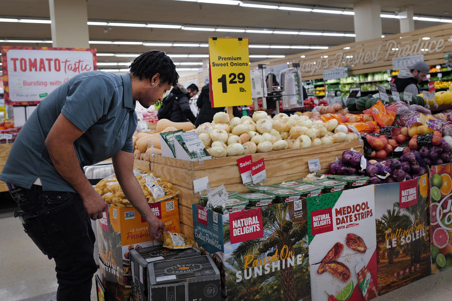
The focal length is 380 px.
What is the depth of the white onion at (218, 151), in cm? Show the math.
Opposite edges: (207, 151), (226, 150)
Real size ≈ 11.4 cm
Apparent size = √((226 - 207)² + (151 - 150)²) = 19 px
Depth = focal length · real size / apparent size = 380 · 11.4 / 19 = 228.0 cm
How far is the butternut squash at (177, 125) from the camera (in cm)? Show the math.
Opposite edges: (156, 127), (194, 125)
Real size ≈ 37.3 cm
Apparent size = √((194 - 156)² + (127 - 125)²) = 38 px
Depth = focal length · real size / apparent size = 380 · 37.3 / 38 = 373.0 cm
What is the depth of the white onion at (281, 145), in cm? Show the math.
Opposite edges: (272, 146), (288, 144)
Real size ≈ 10.2 cm
Apparent size = √((288 - 272)² + (146 - 144)²) = 16 px
Depth = focal length · real size / apparent size = 380 · 10.2 / 16 = 242.2 cm
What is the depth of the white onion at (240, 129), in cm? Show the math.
Opposite edges: (231, 132), (247, 126)
Real size ≈ 11.6 cm
Apparent size = √((247 - 231)² + (132 - 126)²) = 17 px
Depth = focal length · real size / apparent size = 380 · 11.6 / 17 = 259.3 cm
